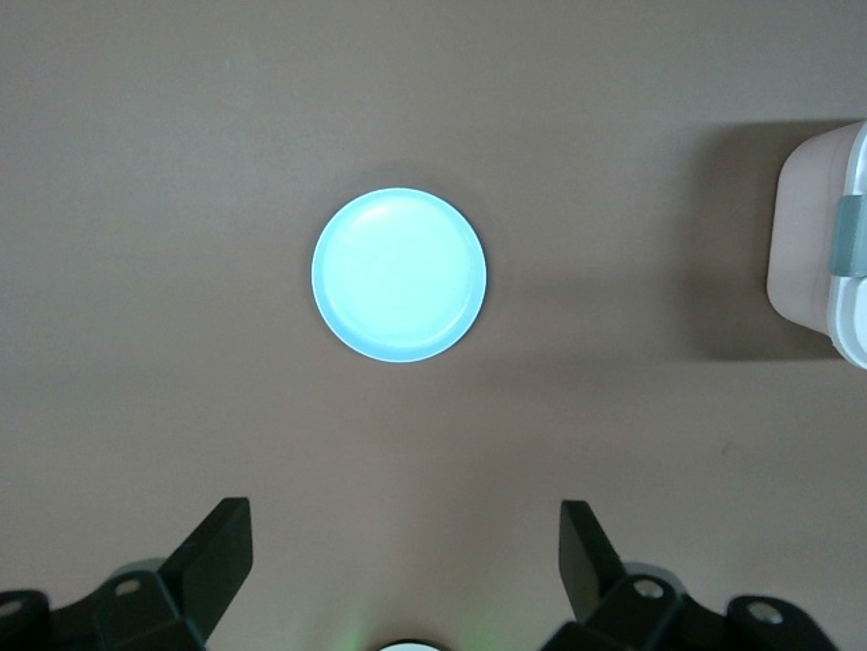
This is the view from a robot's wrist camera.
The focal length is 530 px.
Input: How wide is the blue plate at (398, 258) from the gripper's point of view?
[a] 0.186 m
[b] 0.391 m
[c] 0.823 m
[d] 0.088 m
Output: a
